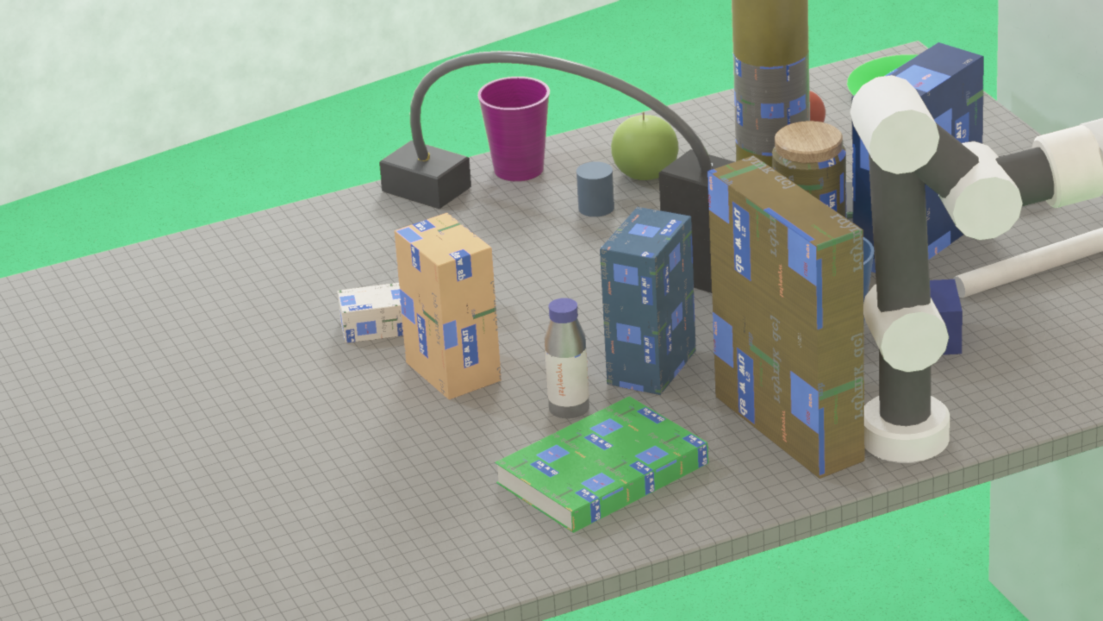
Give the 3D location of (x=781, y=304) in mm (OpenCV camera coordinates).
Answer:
(229, -6, 3287)

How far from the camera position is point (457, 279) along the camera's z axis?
3433 mm

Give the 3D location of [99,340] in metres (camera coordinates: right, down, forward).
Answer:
(-0.500, 0.033, 3.643)

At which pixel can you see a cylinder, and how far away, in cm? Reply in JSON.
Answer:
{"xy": [595, 189], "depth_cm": 380.3}

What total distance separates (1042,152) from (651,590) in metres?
1.616

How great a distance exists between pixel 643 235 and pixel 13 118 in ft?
8.300

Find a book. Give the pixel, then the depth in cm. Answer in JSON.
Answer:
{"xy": [601, 463], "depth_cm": 333.0}

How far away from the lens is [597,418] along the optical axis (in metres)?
3.403

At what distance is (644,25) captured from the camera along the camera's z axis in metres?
6.271

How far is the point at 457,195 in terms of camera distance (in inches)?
152.62

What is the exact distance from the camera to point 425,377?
139.08 inches

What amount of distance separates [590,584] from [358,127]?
2863 millimetres

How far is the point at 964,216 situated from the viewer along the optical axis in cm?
319.0

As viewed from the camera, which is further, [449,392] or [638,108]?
[638,108]

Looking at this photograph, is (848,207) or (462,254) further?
(848,207)

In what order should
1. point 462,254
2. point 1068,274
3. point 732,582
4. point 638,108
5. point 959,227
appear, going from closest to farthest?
point 959,227
point 462,254
point 1068,274
point 732,582
point 638,108

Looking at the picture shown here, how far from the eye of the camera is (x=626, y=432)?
3.377 m

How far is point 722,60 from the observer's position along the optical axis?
20.094 feet

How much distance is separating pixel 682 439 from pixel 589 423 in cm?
10.1
